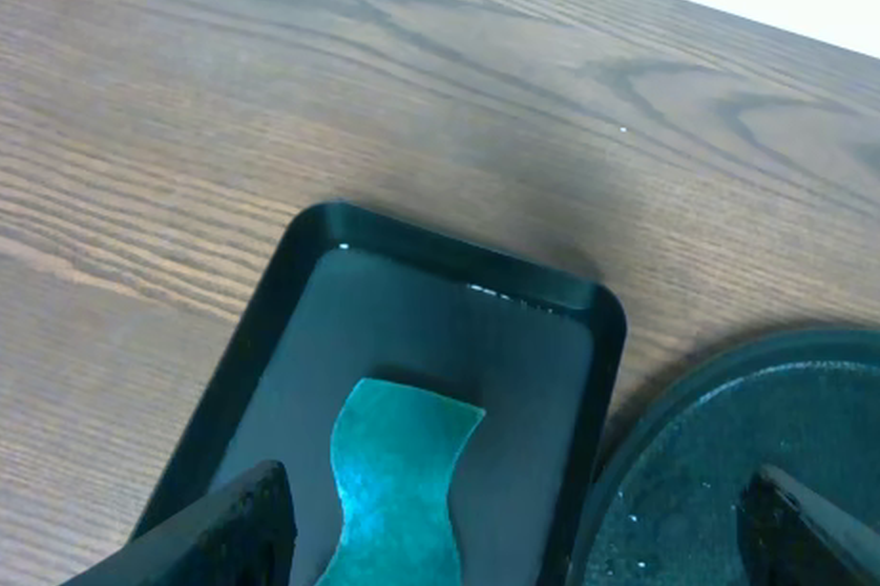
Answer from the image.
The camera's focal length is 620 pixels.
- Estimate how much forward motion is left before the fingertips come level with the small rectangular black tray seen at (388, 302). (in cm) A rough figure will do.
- I'd say 24 cm.
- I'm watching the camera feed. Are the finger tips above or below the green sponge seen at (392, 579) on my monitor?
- In the camera image, the finger tips are above the green sponge seen at (392, 579).
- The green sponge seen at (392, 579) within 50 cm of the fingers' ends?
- yep
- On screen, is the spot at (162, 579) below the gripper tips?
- Yep.
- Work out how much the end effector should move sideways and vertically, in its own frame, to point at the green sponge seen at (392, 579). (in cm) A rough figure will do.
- The sideways and vertical offset from the gripper's axis to the green sponge seen at (392, 579) is 6 cm left and 17 cm down.
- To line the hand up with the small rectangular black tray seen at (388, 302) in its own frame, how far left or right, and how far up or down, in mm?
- The gripper should go 74 mm left and 98 mm down.
